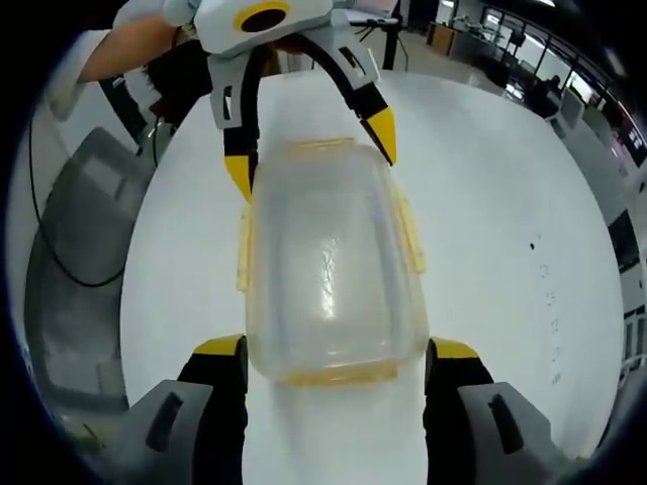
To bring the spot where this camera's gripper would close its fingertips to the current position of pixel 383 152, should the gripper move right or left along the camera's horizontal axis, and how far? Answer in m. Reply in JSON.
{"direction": "right", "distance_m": 0.029}

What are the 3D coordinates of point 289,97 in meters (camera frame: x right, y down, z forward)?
(-0.080, -0.280, 0.330)

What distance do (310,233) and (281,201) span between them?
0.041 m

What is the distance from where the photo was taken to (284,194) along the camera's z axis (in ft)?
0.607

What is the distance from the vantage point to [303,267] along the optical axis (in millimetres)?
163

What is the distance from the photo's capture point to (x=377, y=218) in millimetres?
168

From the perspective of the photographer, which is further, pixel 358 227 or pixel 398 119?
pixel 398 119

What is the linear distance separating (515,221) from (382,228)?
8.90 inches

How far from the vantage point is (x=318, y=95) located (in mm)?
329

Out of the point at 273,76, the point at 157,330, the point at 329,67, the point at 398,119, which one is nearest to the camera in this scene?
the point at 329,67

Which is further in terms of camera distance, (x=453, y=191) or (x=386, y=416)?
(x=453, y=191)

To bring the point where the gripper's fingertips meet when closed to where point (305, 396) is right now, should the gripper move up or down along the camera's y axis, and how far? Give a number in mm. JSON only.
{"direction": "down", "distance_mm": 78}

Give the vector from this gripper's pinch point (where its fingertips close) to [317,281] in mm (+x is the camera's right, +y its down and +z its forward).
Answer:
(-21, -29, 27)

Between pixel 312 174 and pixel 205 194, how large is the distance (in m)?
0.158

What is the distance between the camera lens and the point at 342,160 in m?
0.185

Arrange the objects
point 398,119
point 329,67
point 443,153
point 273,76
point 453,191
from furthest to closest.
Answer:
point 273,76 → point 398,119 → point 443,153 → point 453,191 → point 329,67

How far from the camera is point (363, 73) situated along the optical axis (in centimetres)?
11.1

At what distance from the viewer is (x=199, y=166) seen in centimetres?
26.4

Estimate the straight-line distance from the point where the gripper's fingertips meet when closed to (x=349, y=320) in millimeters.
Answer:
8

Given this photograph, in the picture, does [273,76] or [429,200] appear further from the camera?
[273,76]

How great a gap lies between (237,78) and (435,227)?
232 mm

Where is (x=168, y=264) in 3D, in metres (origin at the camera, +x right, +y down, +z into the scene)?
(-0.198, 0.023, 0.203)

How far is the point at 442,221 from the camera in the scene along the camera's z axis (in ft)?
0.713

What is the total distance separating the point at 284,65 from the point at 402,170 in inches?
78.25

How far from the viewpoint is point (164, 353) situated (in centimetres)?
16.1

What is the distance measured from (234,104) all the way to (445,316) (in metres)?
0.255

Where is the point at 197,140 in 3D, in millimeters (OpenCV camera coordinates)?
(-239, -186, 294)
